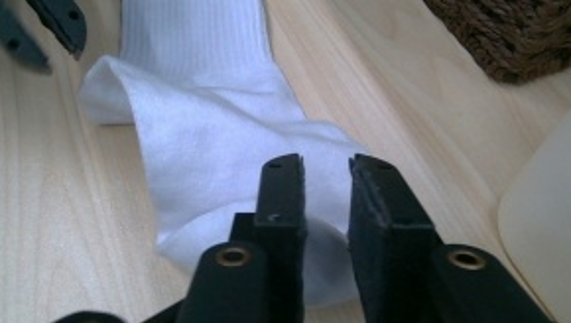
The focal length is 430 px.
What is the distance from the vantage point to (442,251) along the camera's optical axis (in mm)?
71

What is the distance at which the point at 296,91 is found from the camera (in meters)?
0.20

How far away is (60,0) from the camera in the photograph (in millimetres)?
141

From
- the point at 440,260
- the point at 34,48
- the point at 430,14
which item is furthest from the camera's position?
the point at 430,14

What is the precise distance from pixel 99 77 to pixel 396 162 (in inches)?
4.65

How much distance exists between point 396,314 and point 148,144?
0.258ft

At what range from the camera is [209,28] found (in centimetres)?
20.7

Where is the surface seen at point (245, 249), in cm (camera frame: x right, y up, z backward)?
(-0.7, -1.4, -6.9)

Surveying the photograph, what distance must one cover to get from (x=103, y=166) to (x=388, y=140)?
119mm

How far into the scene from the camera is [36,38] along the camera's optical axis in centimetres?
21.3

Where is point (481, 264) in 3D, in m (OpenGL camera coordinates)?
(0.031, -0.016, -0.067)

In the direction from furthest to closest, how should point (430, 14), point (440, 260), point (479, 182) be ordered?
point (430, 14)
point (479, 182)
point (440, 260)

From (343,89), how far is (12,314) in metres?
0.15

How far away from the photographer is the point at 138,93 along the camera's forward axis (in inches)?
4.79

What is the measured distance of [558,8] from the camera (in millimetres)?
157

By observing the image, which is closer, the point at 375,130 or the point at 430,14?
the point at 375,130

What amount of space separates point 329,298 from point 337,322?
3.9 centimetres

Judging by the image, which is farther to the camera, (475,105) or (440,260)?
(475,105)

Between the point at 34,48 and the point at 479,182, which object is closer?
the point at 34,48

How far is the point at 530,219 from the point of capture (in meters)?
0.14

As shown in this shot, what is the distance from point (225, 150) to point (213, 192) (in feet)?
0.04

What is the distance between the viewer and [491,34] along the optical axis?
0.614 feet

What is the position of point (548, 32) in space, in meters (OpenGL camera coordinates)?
(0.104, 0.051, -0.168)
